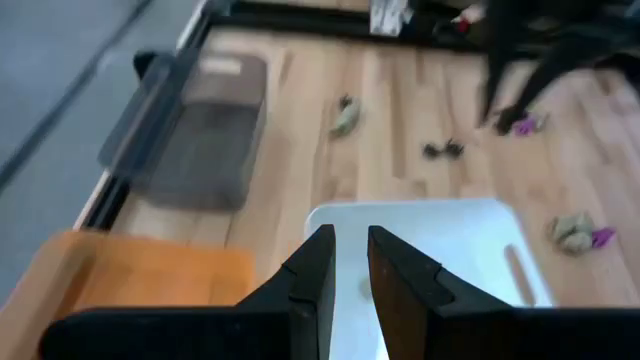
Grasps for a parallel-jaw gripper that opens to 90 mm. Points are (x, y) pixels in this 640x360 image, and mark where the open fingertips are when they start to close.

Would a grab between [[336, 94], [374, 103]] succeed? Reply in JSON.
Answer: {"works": false, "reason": "misses"}

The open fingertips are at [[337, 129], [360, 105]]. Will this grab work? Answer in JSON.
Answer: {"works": false, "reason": "finger_hits_object"}

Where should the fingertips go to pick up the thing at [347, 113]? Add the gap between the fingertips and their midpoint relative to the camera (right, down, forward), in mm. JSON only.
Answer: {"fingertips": [[335, 113], [362, 123]], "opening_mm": 42, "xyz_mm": [37, -93, 464]}

